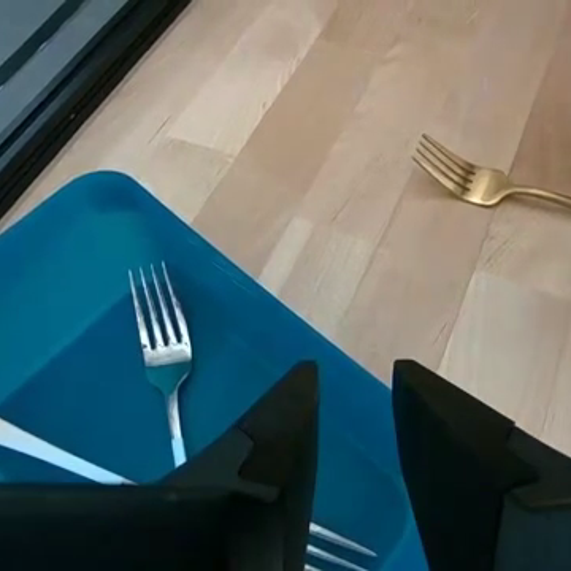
Input: Suppose a half-photo thumbnail must include the part of the blue container seen at 18,330. Which half, left or right, should it show?
Output: left
Input: For a person standing where the camera is and facing the same way, which hand, right or left, is nearer to the steel-tined fork seen at 165,341?
Output: left
Input: With the camera turning leftward, would whatever is at the centre of the current view leave the shot later or earlier than the blue container seen at 18,330?
Output: earlier
